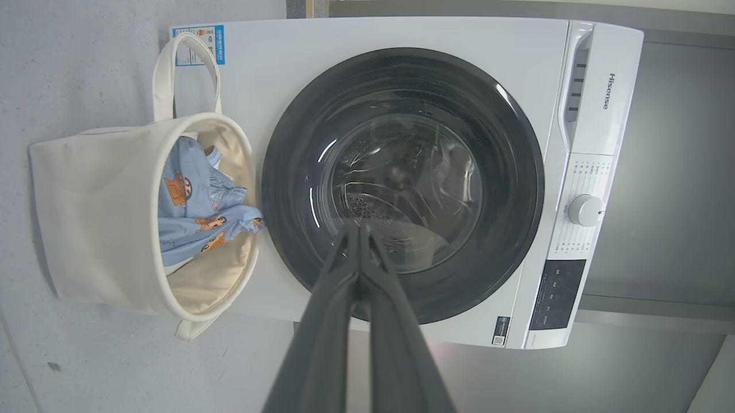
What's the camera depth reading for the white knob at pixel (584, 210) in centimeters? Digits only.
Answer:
47.0
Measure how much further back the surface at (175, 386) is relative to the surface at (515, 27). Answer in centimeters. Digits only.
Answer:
20.1
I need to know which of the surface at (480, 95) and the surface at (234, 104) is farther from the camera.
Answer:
surface at (234, 104)
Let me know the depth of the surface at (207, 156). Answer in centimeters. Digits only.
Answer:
45.6
